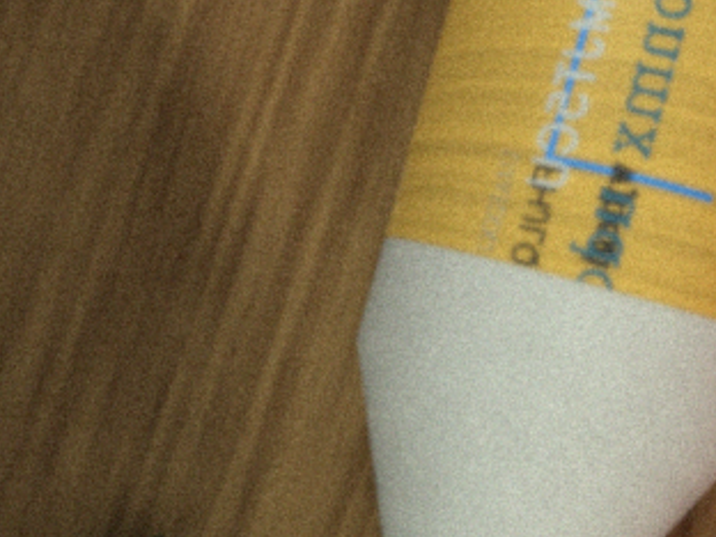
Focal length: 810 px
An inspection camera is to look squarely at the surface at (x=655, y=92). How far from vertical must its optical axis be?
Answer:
19 deg
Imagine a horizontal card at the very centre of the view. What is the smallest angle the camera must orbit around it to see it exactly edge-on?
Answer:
77 deg
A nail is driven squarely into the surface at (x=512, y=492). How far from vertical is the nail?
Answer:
33 deg
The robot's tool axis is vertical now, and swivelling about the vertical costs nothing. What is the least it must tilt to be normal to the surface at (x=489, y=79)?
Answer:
62 deg
